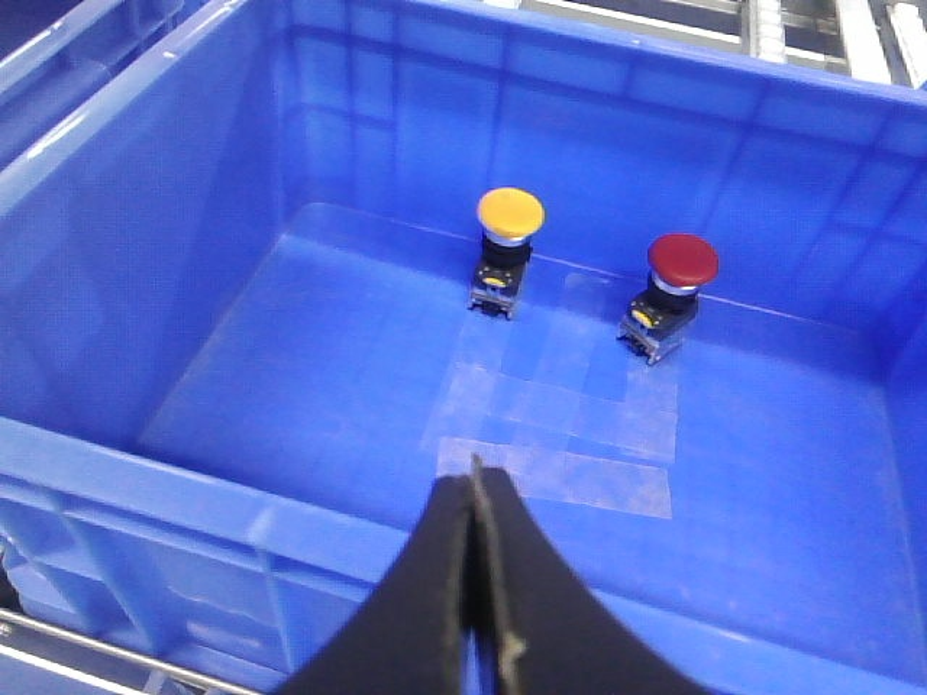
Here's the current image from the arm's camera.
The red button located at x=682, y=259: how wide?
Answer: 3.8 cm
From the camera, how far is the yellow button located at x=510, y=213?
Answer: 40.6 cm
